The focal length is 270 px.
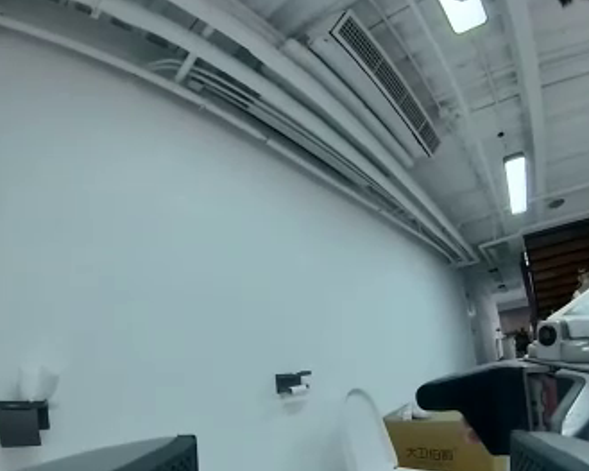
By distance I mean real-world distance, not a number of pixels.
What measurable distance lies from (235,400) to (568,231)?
5112 millimetres

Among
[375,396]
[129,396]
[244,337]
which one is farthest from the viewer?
[375,396]

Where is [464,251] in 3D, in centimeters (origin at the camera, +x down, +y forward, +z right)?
(15.5, 374.5, 265.9)

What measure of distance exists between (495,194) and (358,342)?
2306mm

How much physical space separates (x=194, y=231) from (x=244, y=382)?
2.424 ft

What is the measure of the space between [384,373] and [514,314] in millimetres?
3802

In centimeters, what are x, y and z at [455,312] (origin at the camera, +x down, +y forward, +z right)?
(119.6, 378.4, 263.4)

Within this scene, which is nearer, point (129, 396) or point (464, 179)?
point (129, 396)

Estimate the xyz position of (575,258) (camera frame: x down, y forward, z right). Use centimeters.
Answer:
(9.7, 295.5, 449.5)

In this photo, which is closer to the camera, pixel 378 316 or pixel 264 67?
pixel 264 67

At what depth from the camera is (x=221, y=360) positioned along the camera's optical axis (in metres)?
1.118

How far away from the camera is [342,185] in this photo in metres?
2.247

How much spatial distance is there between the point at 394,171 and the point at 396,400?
191.3 cm

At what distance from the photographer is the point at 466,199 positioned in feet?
9.985

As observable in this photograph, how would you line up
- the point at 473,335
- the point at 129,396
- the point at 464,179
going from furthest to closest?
the point at 473,335 → the point at 464,179 → the point at 129,396

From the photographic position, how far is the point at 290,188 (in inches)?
76.67

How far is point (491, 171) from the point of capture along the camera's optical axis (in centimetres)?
240.9

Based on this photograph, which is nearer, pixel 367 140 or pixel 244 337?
pixel 244 337

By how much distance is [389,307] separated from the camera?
89.96 inches

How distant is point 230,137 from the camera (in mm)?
1731

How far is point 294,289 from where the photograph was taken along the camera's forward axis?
159.7 centimetres

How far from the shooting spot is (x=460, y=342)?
11.413 feet

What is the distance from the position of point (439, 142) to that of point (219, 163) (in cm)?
169.3
